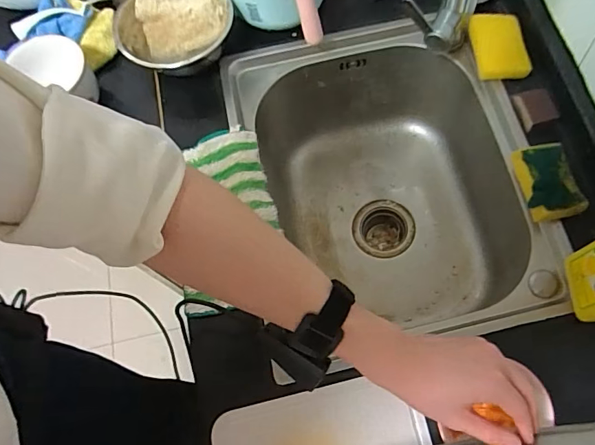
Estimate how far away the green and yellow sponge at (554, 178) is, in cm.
57.8
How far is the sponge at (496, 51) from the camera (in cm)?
66.0
